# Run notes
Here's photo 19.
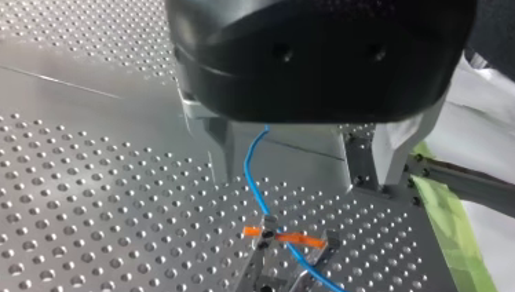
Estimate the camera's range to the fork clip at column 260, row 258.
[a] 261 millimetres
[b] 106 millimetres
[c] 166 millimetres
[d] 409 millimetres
[c]

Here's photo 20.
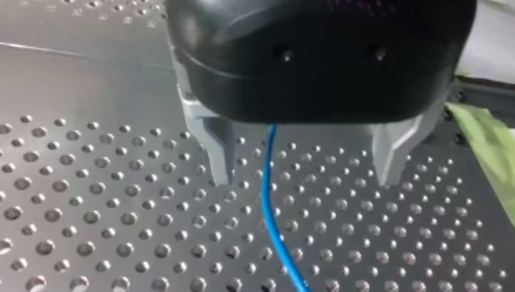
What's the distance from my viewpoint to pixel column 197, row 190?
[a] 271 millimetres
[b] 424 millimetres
[a]

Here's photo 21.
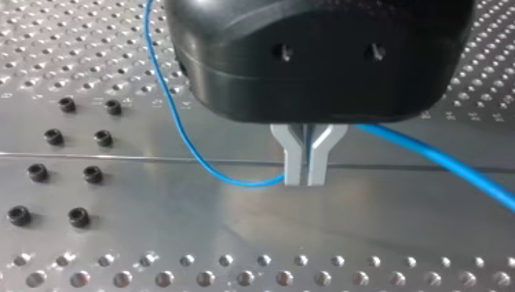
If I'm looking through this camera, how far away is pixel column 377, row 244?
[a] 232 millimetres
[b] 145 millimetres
[a]

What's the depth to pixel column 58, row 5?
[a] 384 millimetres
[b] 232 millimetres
[a]

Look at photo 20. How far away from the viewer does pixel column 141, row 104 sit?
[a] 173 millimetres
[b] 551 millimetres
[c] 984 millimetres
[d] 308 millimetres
[d]

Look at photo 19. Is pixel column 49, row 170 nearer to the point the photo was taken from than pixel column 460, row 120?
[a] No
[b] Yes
[b]

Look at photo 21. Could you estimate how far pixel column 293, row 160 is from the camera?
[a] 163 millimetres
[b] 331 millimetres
[a]

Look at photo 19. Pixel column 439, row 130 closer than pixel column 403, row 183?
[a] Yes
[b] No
[b]

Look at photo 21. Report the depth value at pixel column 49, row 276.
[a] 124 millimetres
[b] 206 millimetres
[b]

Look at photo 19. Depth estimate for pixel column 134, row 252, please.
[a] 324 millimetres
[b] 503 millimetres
[a]

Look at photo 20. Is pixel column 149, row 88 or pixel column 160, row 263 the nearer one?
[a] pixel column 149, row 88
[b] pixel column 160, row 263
[b]

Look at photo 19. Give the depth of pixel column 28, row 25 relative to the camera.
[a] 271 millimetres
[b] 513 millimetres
[b]

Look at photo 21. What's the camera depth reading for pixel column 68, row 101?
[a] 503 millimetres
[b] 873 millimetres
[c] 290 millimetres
[c]

